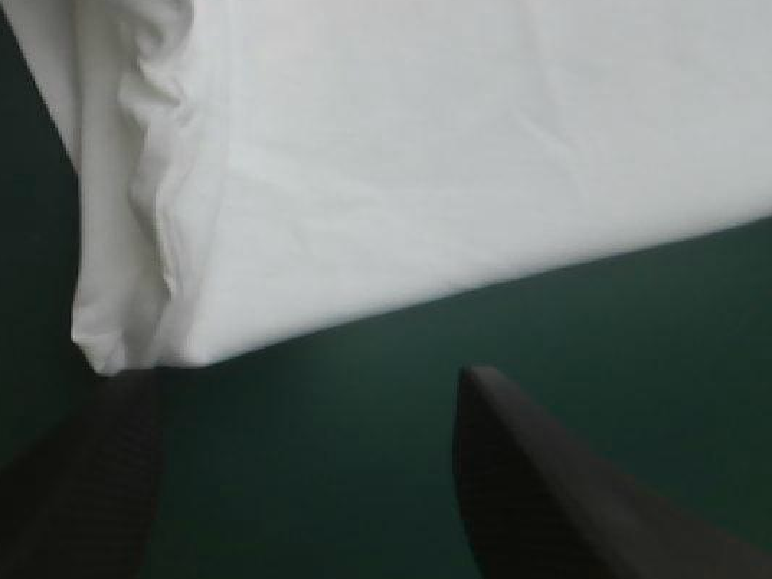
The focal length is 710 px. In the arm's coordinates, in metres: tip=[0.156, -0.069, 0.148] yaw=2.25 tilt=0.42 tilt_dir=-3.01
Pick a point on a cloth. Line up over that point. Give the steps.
Cloth: pixel (327, 123)
Spot straight below the gripper: (248, 346)
Offset right in the picture ≈ 0.025 m
Offset up in the picture ≈ 0.061 m
Picture right, in the arm's axes = (cos(yaw), sin(yaw)) = (cos(2.25), sin(2.25)) = (-0.628, 0.778)
Picture up, in the arm's axes = (-sin(yaw), cos(yaw)) = (-0.778, -0.628)
Move = offset right × picture right + offset up × picture up = 0.025 × (-0.628, 0.778) + 0.061 × (-0.778, -0.628) = (-0.063, -0.019) m
Target = tip + move = (0.156, -0.069) + (-0.063, -0.019) = (0.093, -0.088) m
Distance to move = √((-0.063)² + (-0.019)²) = 0.066 m
Already lined up (within 0.02 m)? 0.066 ≥ 0.02, so no
